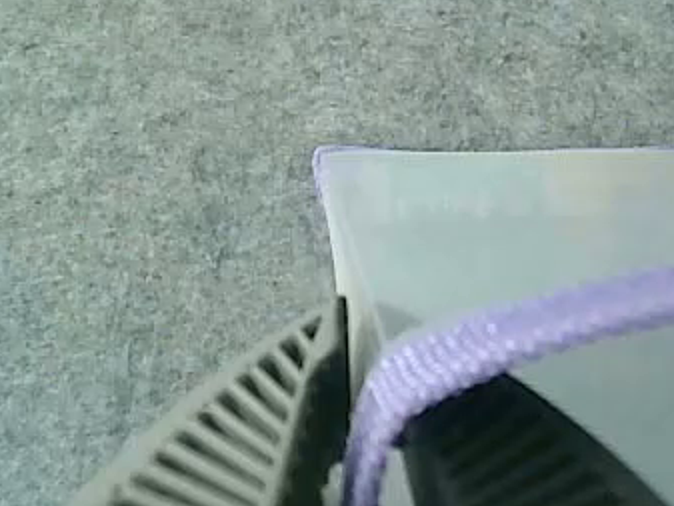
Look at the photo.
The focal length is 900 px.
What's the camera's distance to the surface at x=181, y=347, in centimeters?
The surface at x=181, y=347 sits about 28.8 cm away.
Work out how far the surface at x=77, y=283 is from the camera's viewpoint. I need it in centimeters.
It's roughly 29.8 cm from the lens.
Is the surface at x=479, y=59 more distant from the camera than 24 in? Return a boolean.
False
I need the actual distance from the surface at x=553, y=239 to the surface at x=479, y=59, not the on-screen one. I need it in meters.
About 0.089 m.
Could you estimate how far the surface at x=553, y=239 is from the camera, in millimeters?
The surface at x=553, y=239 sits about 260 mm away.
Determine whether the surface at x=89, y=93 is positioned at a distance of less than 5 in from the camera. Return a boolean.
False
